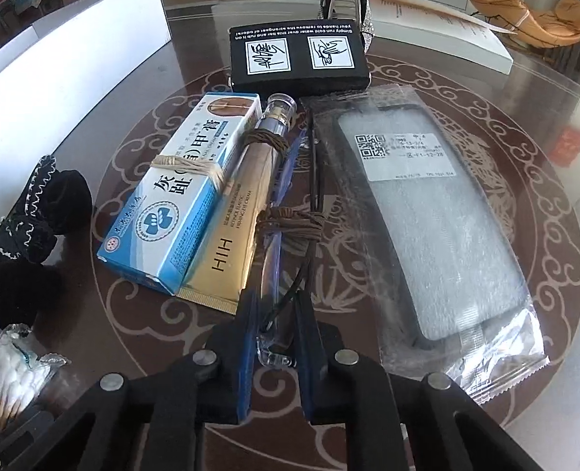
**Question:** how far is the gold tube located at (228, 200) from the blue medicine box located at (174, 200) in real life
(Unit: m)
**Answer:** 0.029 metres.

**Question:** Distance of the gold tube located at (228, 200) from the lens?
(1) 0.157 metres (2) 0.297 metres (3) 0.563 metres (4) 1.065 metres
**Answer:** 1

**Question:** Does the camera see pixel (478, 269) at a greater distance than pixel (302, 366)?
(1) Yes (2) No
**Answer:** 1

